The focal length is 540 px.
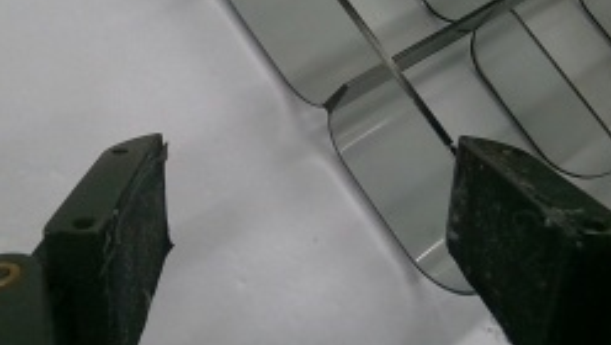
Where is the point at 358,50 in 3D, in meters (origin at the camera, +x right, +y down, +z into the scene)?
(0.016, -0.037, 0.165)

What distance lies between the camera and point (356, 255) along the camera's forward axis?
148 mm

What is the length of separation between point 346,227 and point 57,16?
101mm

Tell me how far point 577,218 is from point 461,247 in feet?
0.09

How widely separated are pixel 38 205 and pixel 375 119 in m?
0.10

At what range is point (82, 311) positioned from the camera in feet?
0.23

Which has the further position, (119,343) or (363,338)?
(363,338)

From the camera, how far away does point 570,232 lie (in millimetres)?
72

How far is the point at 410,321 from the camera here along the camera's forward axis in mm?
147

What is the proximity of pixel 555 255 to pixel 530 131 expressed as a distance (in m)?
0.11

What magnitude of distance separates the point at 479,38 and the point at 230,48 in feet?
0.27

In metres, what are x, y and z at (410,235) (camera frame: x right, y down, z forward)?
(0.029, 0.018, 0.153)

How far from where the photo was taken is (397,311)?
0.15 meters

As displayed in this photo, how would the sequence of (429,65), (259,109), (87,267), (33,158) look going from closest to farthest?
1. (87,267)
2. (33,158)
3. (259,109)
4. (429,65)

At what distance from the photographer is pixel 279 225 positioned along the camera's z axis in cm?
14.4

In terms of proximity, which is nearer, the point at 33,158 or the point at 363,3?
the point at 33,158

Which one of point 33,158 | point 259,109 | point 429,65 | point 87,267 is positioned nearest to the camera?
point 87,267

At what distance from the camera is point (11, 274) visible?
2.57 inches

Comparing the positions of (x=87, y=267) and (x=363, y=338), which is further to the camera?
(x=363, y=338)

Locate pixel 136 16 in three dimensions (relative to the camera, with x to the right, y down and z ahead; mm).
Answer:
(-49, -46, 152)

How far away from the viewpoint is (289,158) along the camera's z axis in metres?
0.15

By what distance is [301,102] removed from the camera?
158 millimetres

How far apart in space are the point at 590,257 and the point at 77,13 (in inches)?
5.44
